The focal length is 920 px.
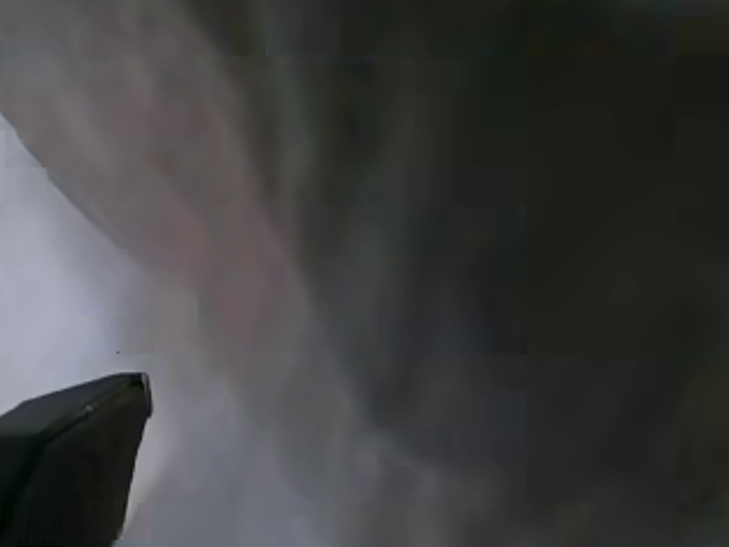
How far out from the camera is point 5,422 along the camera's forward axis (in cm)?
8.1

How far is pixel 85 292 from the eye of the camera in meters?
0.159

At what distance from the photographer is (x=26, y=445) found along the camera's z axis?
0.076 metres

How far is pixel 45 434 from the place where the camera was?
78mm
